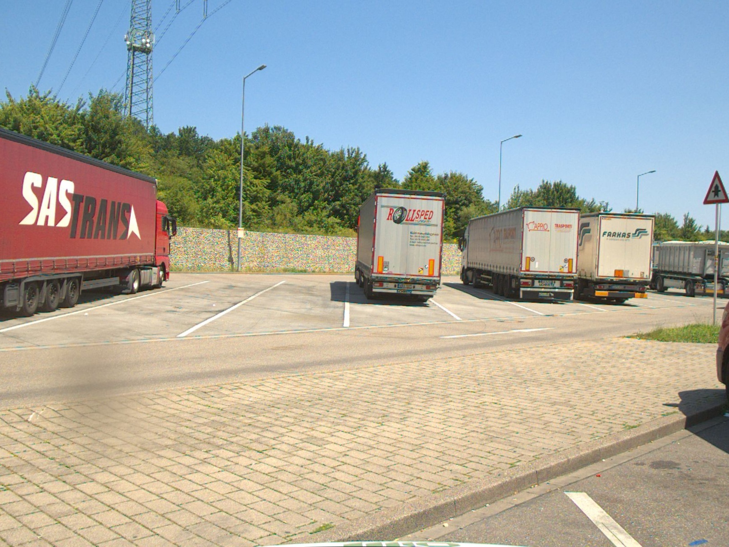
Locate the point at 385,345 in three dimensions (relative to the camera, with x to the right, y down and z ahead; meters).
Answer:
(0.40, 1.32, 14.12)

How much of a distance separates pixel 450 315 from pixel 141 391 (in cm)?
1619

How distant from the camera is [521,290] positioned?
3230 centimetres

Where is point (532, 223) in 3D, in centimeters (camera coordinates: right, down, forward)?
(732, -209, 3208)

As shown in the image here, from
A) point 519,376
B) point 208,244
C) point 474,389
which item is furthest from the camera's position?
point 208,244

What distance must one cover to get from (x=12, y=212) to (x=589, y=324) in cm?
1508

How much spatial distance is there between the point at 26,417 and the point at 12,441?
73 cm

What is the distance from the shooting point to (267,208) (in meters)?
53.7

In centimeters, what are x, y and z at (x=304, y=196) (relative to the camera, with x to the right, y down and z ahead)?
(-466, -567, 5653)

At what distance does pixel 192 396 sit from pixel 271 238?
43742mm

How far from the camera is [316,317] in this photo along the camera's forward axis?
2099cm

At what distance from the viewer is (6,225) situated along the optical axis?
15.9 meters

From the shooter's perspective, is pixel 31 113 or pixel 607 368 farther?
pixel 31 113

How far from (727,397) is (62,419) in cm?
716

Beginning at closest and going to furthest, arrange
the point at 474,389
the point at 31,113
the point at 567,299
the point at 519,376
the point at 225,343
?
the point at 474,389
the point at 519,376
the point at 225,343
the point at 567,299
the point at 31,113

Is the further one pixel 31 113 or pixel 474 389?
pixel 31 113

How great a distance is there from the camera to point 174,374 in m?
9.84

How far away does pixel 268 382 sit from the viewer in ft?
27.8

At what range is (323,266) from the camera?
53.9 metres

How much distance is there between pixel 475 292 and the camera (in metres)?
36.8

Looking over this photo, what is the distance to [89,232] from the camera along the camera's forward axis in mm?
21027

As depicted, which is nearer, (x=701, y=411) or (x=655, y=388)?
(x=701, y=411)

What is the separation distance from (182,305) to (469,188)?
53986mm
